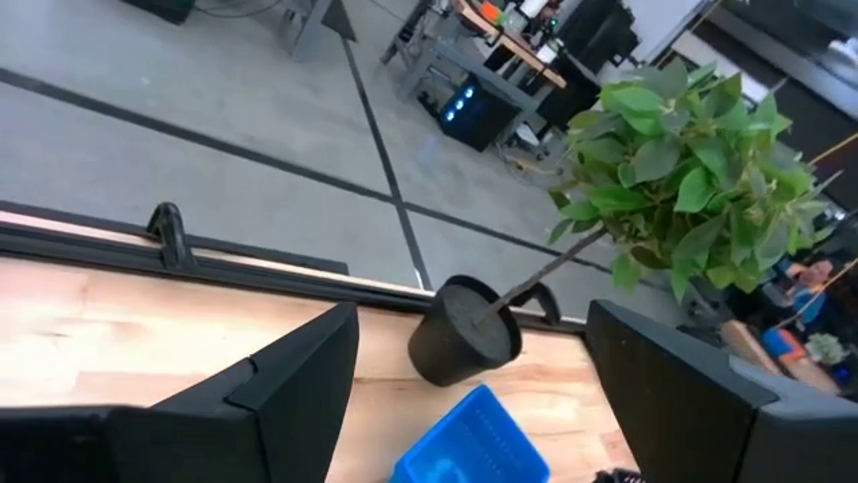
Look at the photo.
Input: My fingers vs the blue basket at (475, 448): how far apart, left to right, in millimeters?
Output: 35 to the right
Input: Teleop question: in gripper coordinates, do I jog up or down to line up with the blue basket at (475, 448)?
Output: down
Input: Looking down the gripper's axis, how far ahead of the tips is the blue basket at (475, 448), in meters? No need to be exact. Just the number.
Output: 0.28
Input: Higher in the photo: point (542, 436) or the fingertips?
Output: the fingertips
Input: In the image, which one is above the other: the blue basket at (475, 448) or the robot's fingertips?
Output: the robot's fingertips
